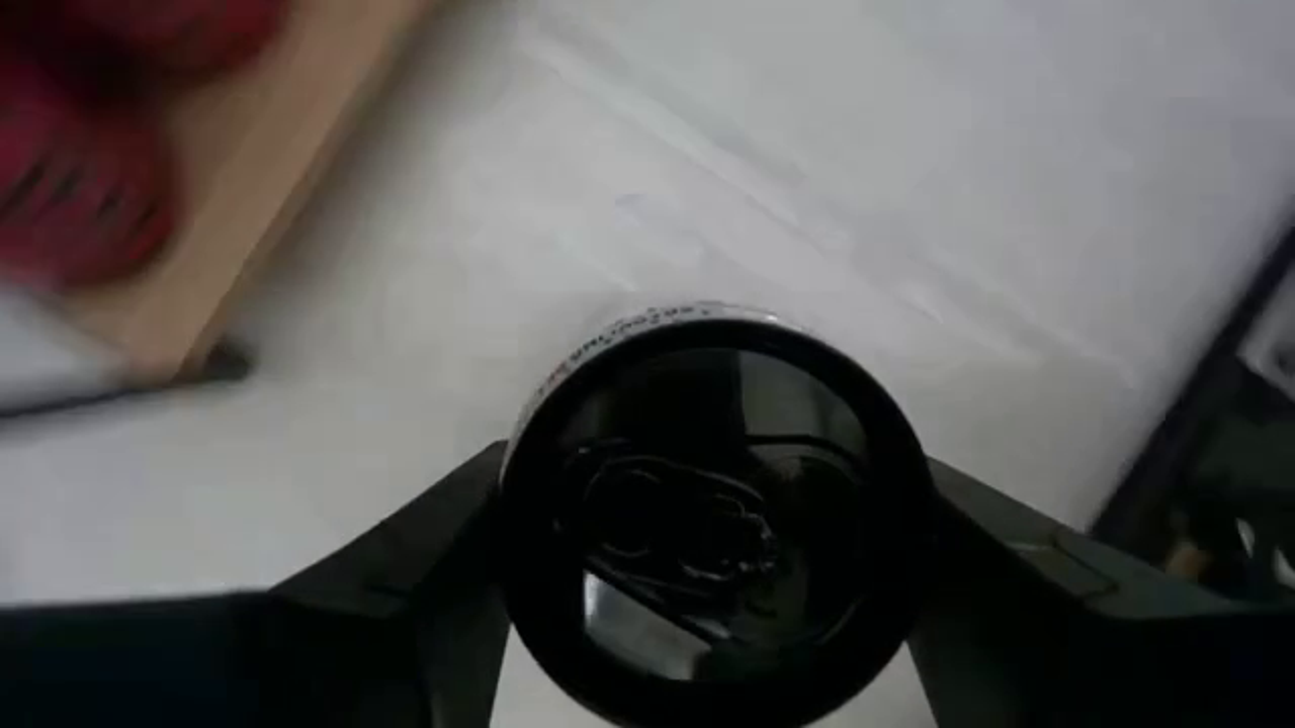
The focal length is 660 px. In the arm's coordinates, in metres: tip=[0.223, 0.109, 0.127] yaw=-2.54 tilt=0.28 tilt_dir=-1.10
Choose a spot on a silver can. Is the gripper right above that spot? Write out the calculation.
Silver can: at (707, 504)
Spot straight below the gripper: (707, 475)
Gap right in the picture ≈ -0.004 m
Gap up in the picture ≈ 0.004 m
Picture right, in the arm's axes = (cos(yaw), sin(yaw)) = (cos(-2.54), sin(-2.54)) = (-0.824, -0.566)
Picture up, in the arm's axes = (-sin(yaw), cos(yaw)) = (0.566, -0.824)
Move = gap right × picture right + gap up × picture up = -0.004 × (-0.824, -0.566) + 0.004 × (0.566, -0.824) = (0.006, -0.001) m
Goal = tip + move = (0.223, 0.109) + (0.006, -0.001) = (0.229, 0.108) m
Distance to move = √(0.006² + (-0.001)²) = 0.006 m
Lined up (within 0.02 m)? 0.006 < 0.02, so yes
